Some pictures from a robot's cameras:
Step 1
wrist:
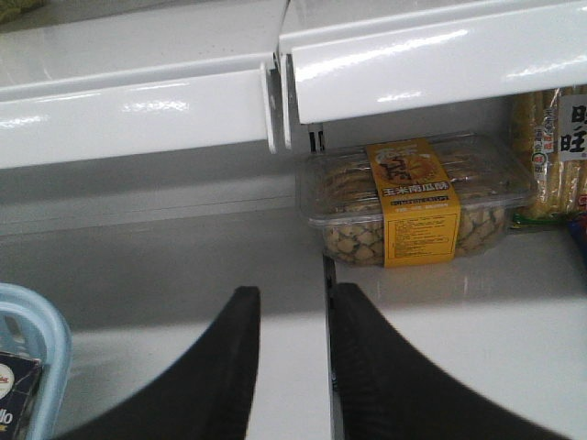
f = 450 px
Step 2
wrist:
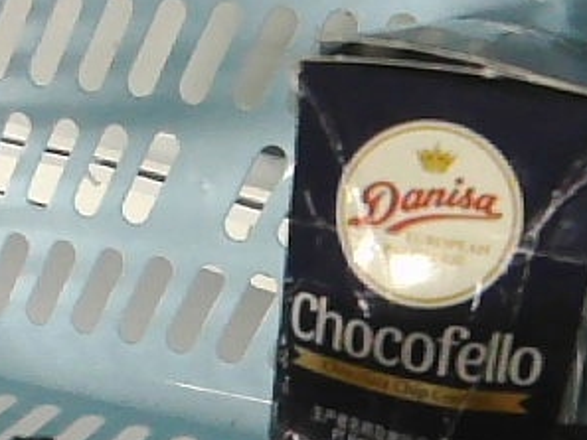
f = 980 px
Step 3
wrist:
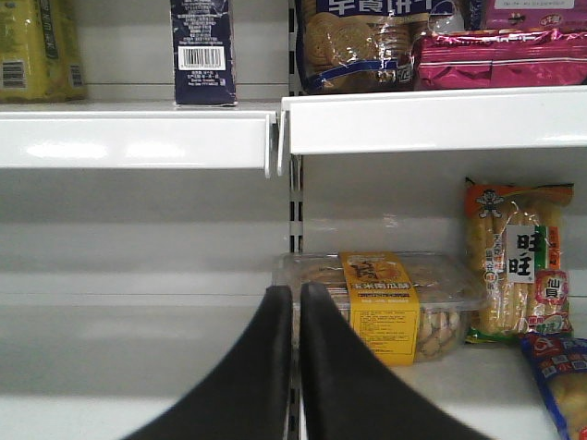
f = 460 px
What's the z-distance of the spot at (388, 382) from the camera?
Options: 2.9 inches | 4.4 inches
2.9 inches
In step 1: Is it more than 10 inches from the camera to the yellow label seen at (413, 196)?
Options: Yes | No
Yes
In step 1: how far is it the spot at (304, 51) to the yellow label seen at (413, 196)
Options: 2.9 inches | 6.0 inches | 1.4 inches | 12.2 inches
12.2 inches
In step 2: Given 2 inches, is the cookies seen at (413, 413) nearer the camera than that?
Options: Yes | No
No
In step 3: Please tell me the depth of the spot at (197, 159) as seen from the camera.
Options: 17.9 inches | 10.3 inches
10.3 inches
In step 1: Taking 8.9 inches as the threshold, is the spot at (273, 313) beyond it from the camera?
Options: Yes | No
Yes
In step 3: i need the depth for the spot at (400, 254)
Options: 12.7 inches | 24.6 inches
24.6 inches
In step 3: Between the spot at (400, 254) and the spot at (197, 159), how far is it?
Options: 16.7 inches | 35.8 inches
16.7 inches
